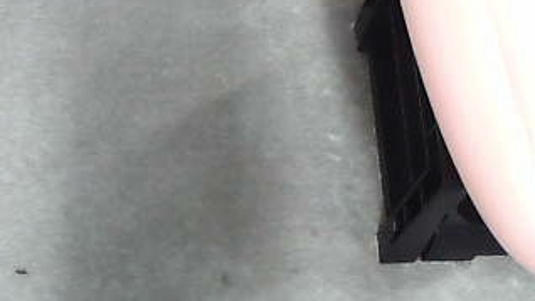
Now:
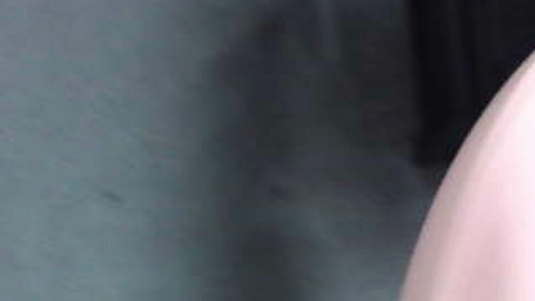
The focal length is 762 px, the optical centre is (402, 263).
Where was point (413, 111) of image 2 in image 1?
[380, 204]
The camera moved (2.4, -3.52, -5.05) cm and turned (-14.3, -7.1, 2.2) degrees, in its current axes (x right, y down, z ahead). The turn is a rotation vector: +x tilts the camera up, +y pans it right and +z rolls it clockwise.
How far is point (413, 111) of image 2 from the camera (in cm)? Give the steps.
In image 1: (380, 204)
Lens distortion: small
Without the rotation = (380, 204) rotated by (14.3, 7.1, -2.2) degrees = (470, 3)
Shift in y = 3 − 111 = -108 px
Pixels from centre = 3 − 263 = -260 px
Depth = (focal length × move down − pixels from centre × move ahead) ÷ shift = (762 × (-3.52) − (-260) × (-5.05)) ÷ (-108) = (-2682.24 − 1313) ÷ (-108) = -3995.24 ÷ (-108) = 37.0 cm
